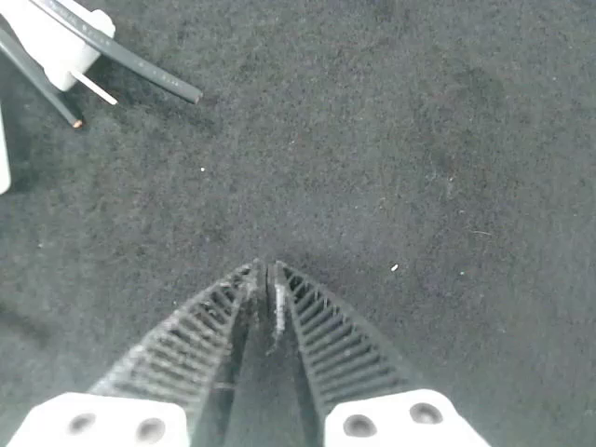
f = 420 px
[INFO] pixel (546, 194) observed depth: 15 centimetres
[INFO] front-most of pixel (578, 92), pixel (277, 389): pixel (277, 389)
[INFO] pixel (180, 90) depth: 12 centimetres
[INFO] more distant of pixel (273, 405) / pixel (495, 63): pixel (495, 63)
[INFO] 3D distance between pixel (273, 405) and pixel (578, 92): 16 centimetres
[INFO] line length pixel (546, 194) to the stray plug at pixel (65, 56): 16 centimetres
